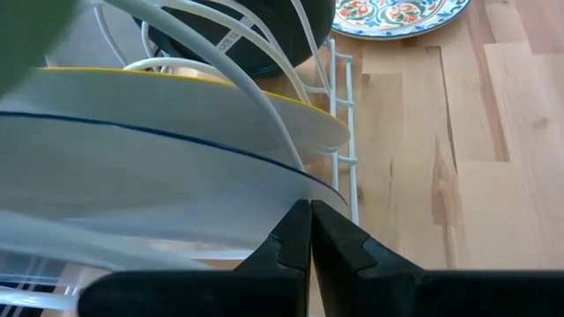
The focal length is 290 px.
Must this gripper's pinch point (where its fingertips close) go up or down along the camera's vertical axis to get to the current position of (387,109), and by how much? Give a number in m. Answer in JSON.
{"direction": "up", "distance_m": 0.073}

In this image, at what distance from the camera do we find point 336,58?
1.131 ft

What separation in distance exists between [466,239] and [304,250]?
214 mm

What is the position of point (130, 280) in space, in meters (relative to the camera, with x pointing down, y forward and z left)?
(0.014, 0.034, 0.019)

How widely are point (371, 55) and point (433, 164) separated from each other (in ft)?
0.512

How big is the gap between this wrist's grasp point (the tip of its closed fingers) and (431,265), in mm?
163

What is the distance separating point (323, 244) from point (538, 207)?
0.785ft

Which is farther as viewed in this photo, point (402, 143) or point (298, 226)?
point (402, 143)

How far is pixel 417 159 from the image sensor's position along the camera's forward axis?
0.264 metres

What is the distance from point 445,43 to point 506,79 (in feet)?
0.253

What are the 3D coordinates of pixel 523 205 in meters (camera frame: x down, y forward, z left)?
(0.036, 0.228, -0.193)

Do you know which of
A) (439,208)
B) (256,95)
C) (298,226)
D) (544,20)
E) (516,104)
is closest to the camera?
(298,226)

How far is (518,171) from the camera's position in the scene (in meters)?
0.241

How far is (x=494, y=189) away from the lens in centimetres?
23.8

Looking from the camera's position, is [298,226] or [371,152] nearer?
[298,226]

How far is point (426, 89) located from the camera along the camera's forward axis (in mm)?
301

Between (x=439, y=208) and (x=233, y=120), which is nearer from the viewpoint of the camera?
(x=233, y=120)

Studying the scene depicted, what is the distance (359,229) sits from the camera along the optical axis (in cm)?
7.8

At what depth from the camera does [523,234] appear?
21.8cm

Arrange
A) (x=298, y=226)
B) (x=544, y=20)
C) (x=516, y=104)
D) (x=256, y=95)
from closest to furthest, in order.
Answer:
(x=298, y=226) → (x=256, y=95) → (x=516, y=104) → (x=544, y=20)

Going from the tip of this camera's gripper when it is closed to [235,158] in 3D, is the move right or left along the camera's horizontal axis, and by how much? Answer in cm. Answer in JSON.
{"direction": "left", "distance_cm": 2.8}

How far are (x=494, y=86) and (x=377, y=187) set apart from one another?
16.5 centimetres

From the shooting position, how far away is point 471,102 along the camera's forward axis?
28.2cm

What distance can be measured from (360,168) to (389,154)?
31 mm

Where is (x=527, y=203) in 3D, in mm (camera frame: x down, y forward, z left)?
(34, 228, -196)

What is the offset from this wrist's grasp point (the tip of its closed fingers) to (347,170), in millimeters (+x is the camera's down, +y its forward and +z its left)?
(-10, 162, -50)

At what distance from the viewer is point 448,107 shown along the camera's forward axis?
11.20 inches
